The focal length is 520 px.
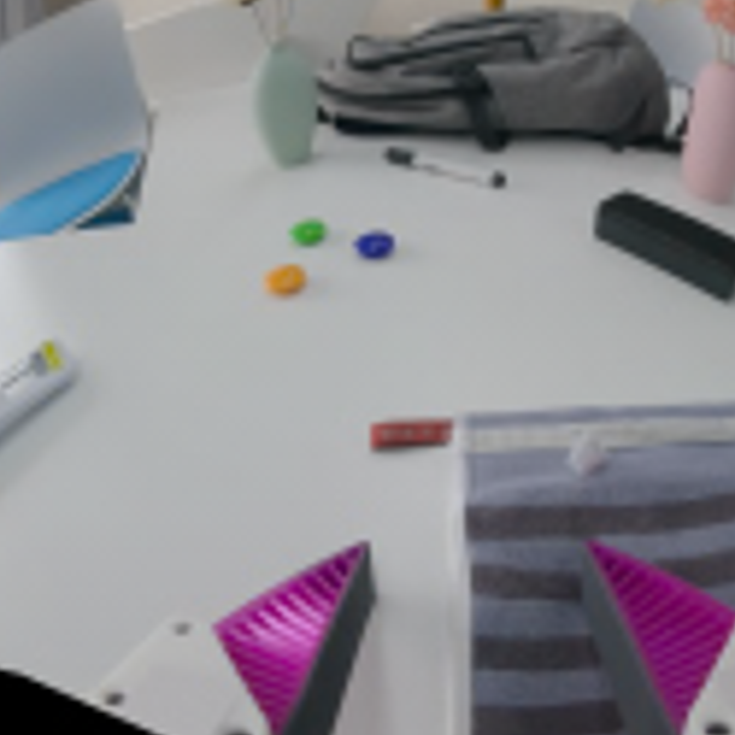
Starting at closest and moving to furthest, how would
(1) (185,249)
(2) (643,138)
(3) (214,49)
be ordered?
(1) (185,249)
(2) (643,138)
(3) (214,49)

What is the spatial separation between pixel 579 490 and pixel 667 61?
4.946 ft

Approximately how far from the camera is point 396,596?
0.654ft

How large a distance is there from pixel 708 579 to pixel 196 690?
19.7 cm

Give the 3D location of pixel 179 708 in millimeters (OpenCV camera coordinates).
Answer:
(-40, 63, 75)

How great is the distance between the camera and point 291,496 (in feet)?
0.798

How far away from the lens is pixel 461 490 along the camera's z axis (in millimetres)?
230

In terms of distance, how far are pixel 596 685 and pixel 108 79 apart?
1206 mm

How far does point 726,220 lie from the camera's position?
0.406 m

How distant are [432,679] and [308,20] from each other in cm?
156.3

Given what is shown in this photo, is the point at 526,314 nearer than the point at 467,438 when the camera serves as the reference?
No

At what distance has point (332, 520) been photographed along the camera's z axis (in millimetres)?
231

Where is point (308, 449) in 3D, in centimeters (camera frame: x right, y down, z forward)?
(-3.1, 4.2, 26.3)

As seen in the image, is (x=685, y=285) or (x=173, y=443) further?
(x=685, y=285)

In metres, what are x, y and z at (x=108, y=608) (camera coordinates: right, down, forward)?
(-0.132, 0.113, 0.204)

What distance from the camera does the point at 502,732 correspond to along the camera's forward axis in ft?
0.459

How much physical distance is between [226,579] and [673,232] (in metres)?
0.373

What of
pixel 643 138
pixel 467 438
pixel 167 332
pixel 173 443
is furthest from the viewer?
pixel 643 138

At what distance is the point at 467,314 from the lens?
1.082ft

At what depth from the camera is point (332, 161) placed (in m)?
0.565

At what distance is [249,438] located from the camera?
0.899 ft

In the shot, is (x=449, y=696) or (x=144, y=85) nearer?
(x=449, y=696)

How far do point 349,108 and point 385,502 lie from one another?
525 millimetres
